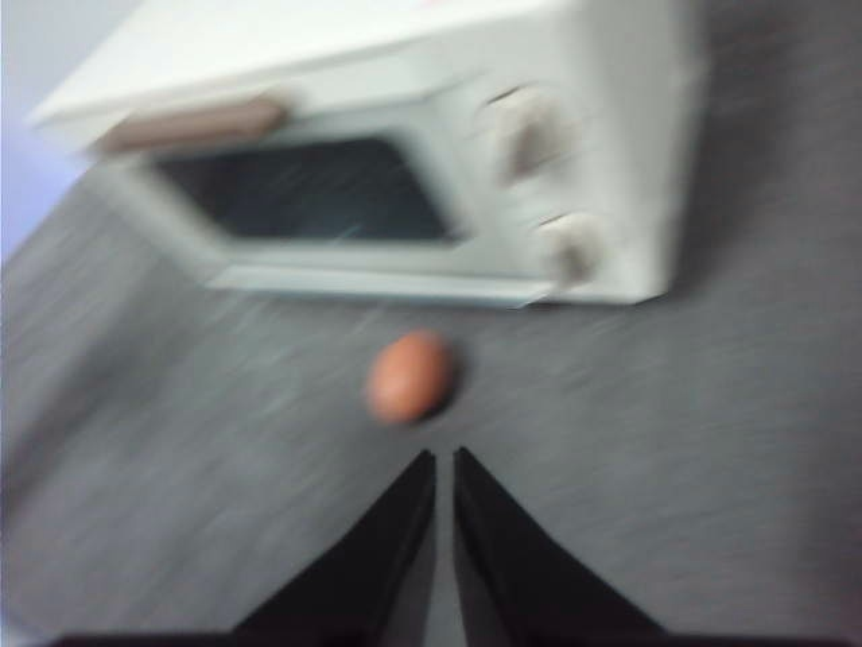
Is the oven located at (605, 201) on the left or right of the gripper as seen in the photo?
right

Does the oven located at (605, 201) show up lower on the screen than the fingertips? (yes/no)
no

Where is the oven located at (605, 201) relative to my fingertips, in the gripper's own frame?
0.076 m to the right, 0.022 m up and 0.180 m forward

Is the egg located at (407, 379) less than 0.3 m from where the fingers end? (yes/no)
yes

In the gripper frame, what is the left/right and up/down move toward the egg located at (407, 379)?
0.021 m to the left and 0.089 m down

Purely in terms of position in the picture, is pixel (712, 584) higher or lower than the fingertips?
lower

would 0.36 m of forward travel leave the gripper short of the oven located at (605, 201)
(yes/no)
no

